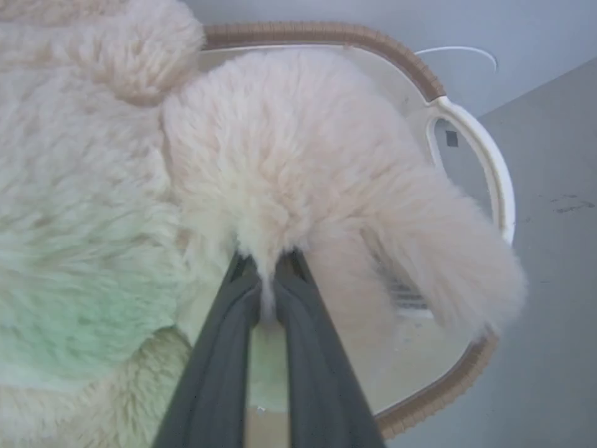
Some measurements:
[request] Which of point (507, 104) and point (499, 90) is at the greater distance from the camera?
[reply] point (507, 104)
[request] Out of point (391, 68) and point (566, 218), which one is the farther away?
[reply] point (566, 218)
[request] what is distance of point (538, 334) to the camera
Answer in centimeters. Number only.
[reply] 38
